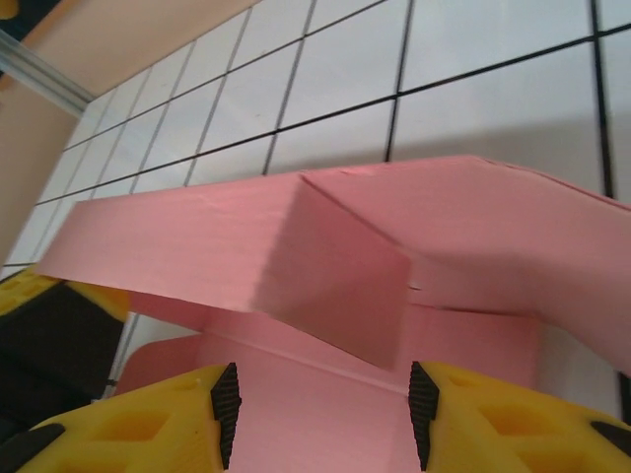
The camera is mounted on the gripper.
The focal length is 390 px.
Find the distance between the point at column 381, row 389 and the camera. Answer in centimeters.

Approximately 16.9 cm

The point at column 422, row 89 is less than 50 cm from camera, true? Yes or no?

Yes

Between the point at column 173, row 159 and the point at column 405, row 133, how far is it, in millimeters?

Approximately 251 mm

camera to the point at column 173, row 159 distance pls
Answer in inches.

Approximately 15.1 in

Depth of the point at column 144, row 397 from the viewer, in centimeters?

Approximately 7.2 cm

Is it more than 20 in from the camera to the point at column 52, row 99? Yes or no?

Yes

